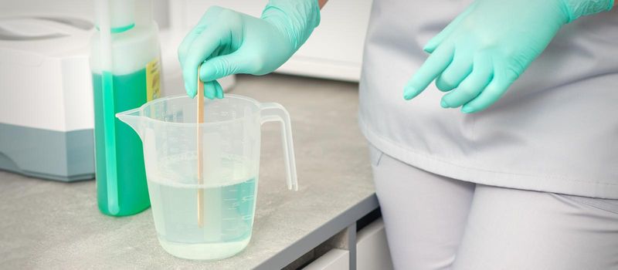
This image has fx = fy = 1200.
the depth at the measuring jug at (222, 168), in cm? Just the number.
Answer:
108.8
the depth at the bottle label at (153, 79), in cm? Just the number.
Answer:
120.4
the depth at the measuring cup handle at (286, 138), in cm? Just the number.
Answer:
113.9
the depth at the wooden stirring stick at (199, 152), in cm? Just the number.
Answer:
106.1
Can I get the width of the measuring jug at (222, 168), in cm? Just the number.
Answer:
13.6
